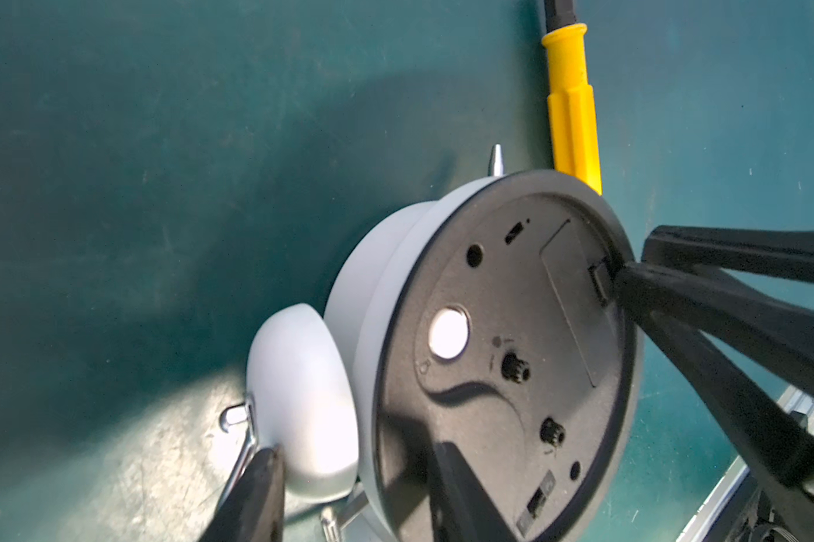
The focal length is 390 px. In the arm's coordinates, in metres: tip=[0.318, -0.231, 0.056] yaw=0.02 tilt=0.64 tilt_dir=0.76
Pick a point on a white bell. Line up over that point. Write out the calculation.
White bell: at (304, 394)
Spot straight below the gripper: (359, 446)
Gap right in the image: about -0.013 m
Gap up in the image: about 0.014 m
Image right, in the arm's axes = (cos(yaw), sin(yaw)) = (cos(0.02), sin(0.02)) = (1.000, 0.020)
Image up, in the arm's axes = (-sin(yaw), cos(yaw)) = (-0.020, 1.000)
Move = gap right * image right + gap up * image up = -0.013 * (1.000, 0.020) + 0.014 * (-0.020, 1.000) = (-0.013, 0.014) m
Goal = tip + move = (0.318, -0.231) + (-0.013, 0.014) = (0.305, -0.217) m
Length of the move = sqrt((-0.013)^2 + 0.014^2) = 0.019 m
Lined up already (within 0.02 m)? 0.019 < 0.02, so yes
